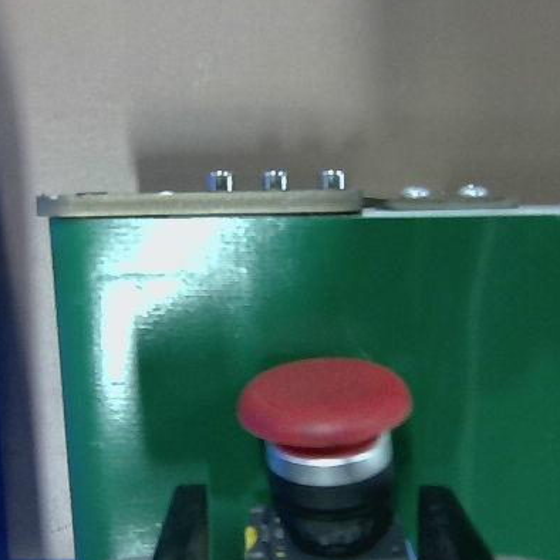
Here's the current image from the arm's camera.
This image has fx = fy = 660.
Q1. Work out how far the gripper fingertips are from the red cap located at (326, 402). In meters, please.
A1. 0.030 meters

